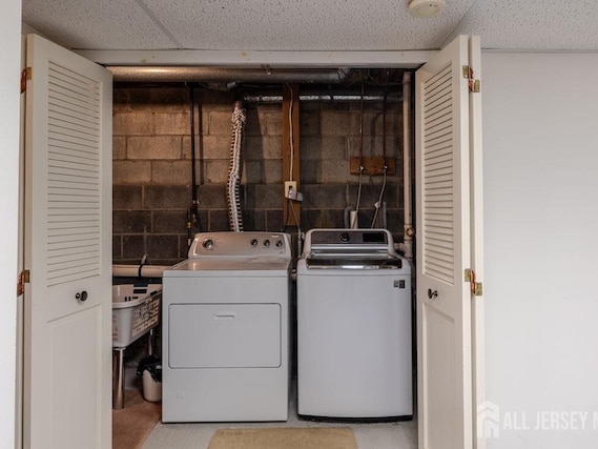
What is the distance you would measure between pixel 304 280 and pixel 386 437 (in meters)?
0.98

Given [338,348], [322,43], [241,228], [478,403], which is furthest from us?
[241,228]

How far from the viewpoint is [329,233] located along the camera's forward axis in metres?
2.57

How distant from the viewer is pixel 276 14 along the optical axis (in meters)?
1.47

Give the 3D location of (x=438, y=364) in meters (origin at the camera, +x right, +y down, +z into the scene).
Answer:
(0.60, 0.60, 1.64)

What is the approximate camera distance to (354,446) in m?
2.05

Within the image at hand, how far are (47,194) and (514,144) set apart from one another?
201 cm

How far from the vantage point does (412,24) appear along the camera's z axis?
154 centimetres

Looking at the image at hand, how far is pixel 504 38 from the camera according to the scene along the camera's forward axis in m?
1.67

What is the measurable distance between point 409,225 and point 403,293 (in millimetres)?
551

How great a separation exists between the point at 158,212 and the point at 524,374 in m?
2.56

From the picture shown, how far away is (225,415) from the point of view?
2221mm

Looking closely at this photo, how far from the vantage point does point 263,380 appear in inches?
87.0

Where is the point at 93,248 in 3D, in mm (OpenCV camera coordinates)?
(-893, 105, 1668)

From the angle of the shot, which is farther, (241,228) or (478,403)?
(241,228)

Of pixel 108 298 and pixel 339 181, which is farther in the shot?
pixel 339 181

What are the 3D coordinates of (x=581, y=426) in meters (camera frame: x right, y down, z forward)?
(1.34, 0.96, 1.80)

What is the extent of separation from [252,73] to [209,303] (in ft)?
4.73

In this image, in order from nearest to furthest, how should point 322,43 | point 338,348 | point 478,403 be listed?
point 478,403, point 322,43, point 338,348

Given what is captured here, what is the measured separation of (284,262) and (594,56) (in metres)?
1.95

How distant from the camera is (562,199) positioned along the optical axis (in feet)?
5.91

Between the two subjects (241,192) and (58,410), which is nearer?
(58,410)

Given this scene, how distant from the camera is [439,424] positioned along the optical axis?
1.64 m
